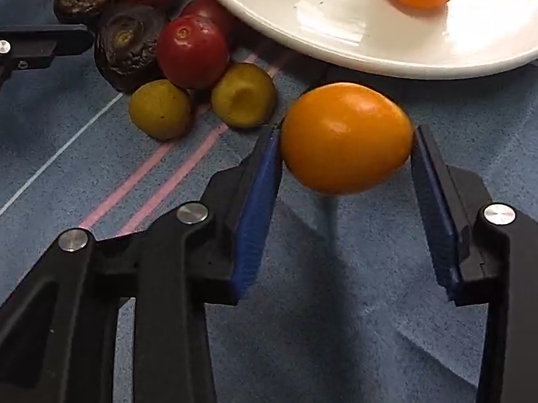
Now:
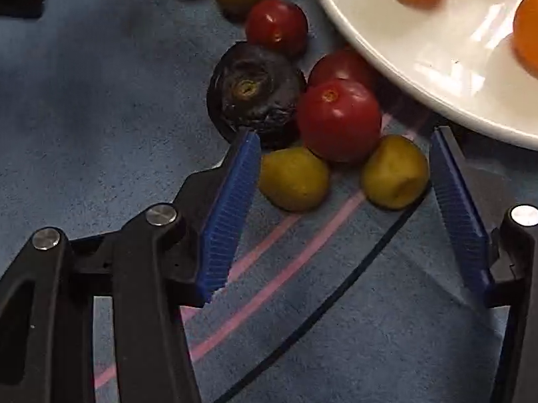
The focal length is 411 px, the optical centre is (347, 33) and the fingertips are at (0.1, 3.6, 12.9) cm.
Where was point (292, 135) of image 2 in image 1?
[157, 72]
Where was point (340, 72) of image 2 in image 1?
[196, 13]
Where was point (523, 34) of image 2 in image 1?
out of view
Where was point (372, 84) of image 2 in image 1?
[229, 24]
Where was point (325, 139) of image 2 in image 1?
[180, 70]
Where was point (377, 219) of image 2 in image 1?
[236, 147]
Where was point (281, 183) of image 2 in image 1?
[144, 110]
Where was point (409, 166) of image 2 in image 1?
[245, 82]
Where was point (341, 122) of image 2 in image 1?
[192, 53]
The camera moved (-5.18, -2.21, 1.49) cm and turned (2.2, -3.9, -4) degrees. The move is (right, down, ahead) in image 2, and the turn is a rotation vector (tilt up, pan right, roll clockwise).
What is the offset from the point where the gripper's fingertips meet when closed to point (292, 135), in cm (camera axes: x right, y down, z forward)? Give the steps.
Match in image 1: (157, 72)
Lens distortion: too large to triangulate
Depth by eye ≈ 16.2 cm
Right of the camera = (x - centre x) × depth / focal length = (292 - 347) × 16.2 / 411 = -2.2 cm
Down from the camera = (y - centre y) × depth / focal length = (135 - 33) × 16.2 / 411 = 4.0 cm
From the fingertips = (right, down, depth) - fingertips = (-2.2, 4.0, 16.2) - (0.1, 3.6, 12.9) = (-2.3, 0.4, 3.3) cm
Between the fingers? no
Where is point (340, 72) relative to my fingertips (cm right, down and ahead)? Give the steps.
Match in image 1: (196, 13)
Lens distortion: small
Corrected for the turn = (196, 13) rotated by (-2.2, 3.9, 4) degrees = (228, 20)
Shift in x = 228 - 340 = -112 px
Pixels from centre = 228 - 347 = -119 px
Depth = (focal length × move right - pixels from centre × move ahead) / shift = (411 × (-5.18) - (-119) × 1.49) / (-112) = (-2128.98 - (-177.31)) / (-112) = -1951.67 / (-112) = 17.4 cm
Right of the camera = (x - centre x) × depth / focal length = (340 - 347) × 17.4 / 411 = -0.3 cm
Down from the camera = (y - centre y) × depth / focal length = (72 - 33) × 17.4 / 411 = 1.7 cm
From the fingertips = (right, down, depth) - fingertips = (-0.3, 1.7, 17.4) - (0.1, 3.6, 12.9) = (-0.4, -1.9, 4.5) cm
Between the fingers? no
